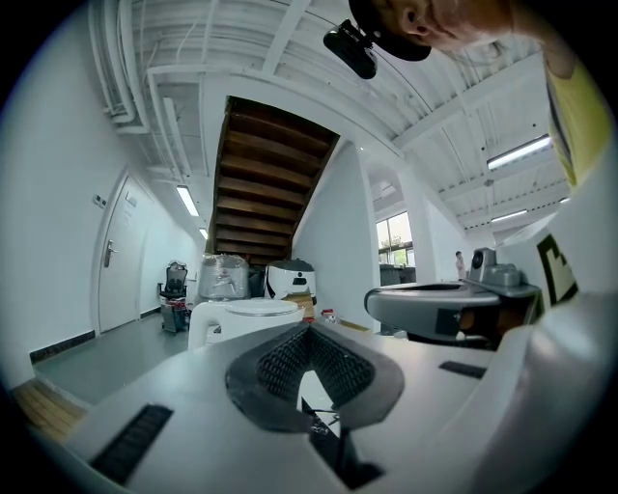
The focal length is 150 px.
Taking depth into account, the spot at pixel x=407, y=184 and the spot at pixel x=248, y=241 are 2.54 metres apart.
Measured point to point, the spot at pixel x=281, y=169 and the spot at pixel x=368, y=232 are 1.33 metres apart.
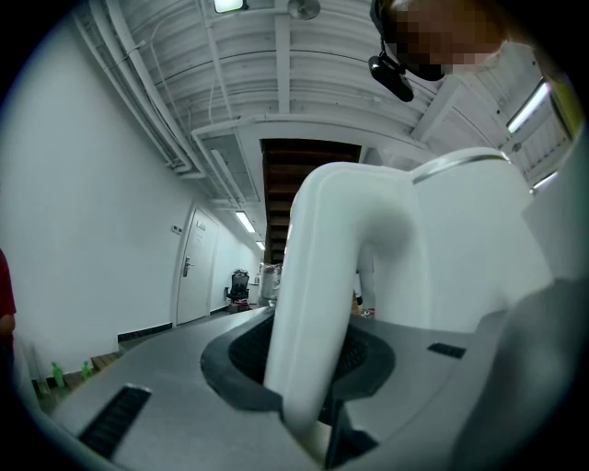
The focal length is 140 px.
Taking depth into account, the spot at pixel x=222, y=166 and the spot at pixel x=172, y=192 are 0.88 metres apart.
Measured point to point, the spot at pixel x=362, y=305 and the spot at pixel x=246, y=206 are 3.00 metres apart.
